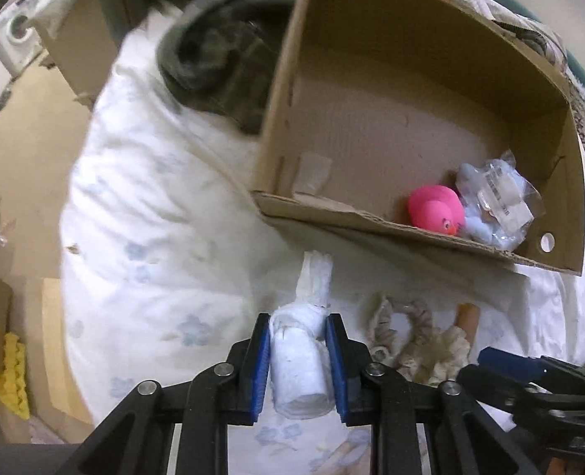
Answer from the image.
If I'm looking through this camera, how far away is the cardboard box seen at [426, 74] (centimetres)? I'd say 20.0 centimetres.
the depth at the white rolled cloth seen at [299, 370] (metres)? Roughly 0.083 metres from the viewpoint.
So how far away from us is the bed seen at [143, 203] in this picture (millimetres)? I'd estimate 174 millimetres.
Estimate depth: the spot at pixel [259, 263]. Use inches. Close to 6.7 inches.
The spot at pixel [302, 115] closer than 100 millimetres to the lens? No.
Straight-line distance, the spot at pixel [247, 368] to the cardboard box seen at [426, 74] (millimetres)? About 291 millimetres, straight-line.
